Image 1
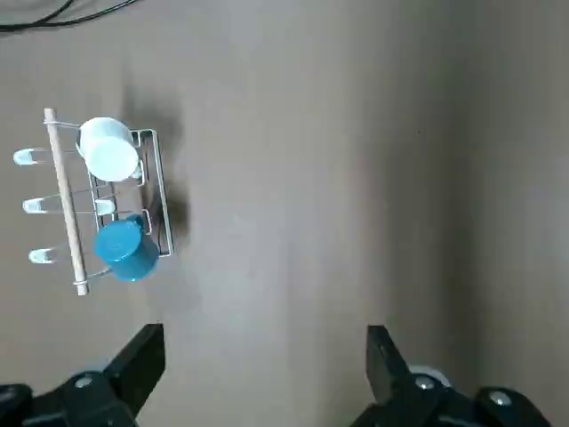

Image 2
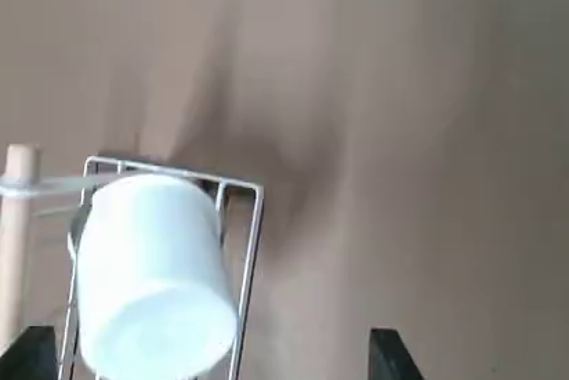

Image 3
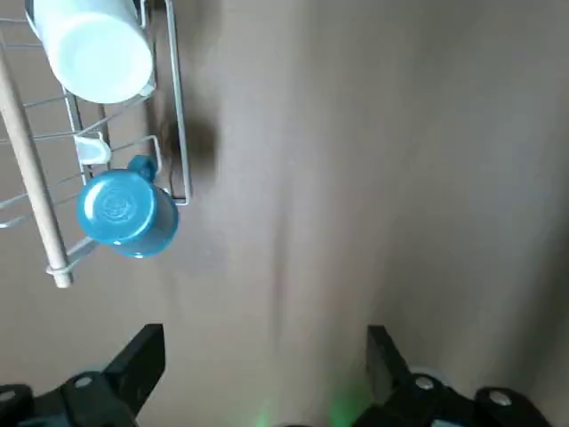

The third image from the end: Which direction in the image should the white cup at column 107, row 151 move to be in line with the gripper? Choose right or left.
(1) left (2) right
2
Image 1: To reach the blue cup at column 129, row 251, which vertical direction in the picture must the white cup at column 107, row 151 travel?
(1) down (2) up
1
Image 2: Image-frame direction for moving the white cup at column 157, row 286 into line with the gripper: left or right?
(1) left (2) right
2
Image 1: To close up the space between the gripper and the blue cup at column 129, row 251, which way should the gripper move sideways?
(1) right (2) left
2
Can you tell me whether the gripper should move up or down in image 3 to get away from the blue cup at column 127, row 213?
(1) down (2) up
1
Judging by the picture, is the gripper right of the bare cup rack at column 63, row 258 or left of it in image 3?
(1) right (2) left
1
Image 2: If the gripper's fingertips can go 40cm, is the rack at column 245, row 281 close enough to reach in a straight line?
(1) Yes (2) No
1
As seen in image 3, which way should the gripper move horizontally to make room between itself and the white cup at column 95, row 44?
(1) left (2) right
2
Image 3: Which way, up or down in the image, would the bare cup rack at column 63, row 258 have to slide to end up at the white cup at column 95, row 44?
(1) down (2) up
2
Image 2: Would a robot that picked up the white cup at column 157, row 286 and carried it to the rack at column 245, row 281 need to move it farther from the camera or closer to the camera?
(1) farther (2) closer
1
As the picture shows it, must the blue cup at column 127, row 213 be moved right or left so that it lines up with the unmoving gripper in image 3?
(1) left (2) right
2
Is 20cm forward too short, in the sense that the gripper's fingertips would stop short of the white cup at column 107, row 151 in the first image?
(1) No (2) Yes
2
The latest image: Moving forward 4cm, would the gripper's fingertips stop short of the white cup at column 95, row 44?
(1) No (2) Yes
2
